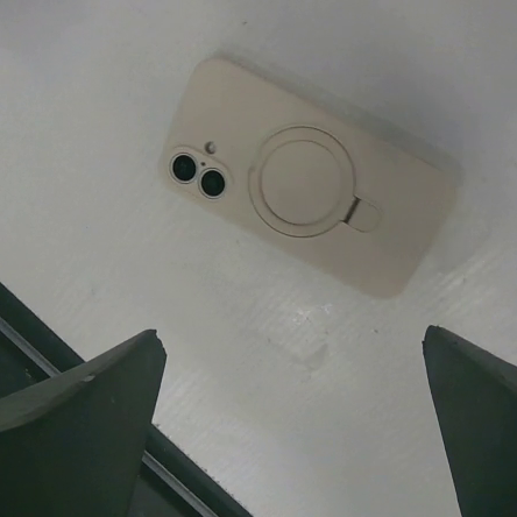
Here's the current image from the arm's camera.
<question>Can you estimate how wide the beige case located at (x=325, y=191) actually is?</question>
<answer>Around 2.9 in, I'd say.</answer>
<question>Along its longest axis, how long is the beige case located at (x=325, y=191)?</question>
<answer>I'd guess 6.0 in.</answer>
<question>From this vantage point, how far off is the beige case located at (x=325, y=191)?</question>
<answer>Its depth is about 9.7 in.</answer>
